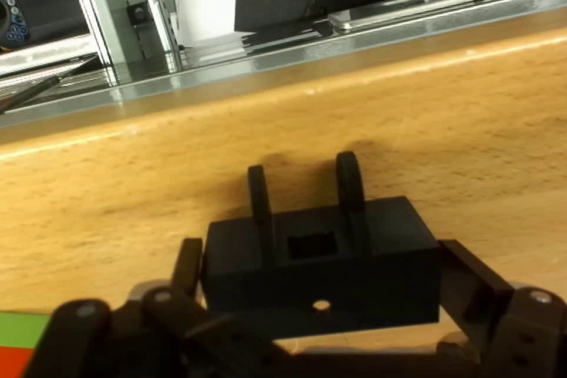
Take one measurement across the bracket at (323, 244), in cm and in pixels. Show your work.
True size ≈ 7.3 cm
Edge pixels: (203, 258), (431, 232)
Size in pixels = sqrt((431 - 203)^2 + (258 - 232)^2) = 229 px
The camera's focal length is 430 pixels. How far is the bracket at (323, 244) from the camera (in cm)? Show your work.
Distance from the camera = focal length * true size / size in pixels = 430 * 7.3 / 229 = 13.7 cm
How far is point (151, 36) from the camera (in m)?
0.34
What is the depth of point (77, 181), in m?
0.16
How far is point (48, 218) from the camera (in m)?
0.17
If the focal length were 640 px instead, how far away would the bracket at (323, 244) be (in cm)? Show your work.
Distance from the camera = focal length * true size / size in pixels = 640 * 7.3 / 229 = 20.4 cm
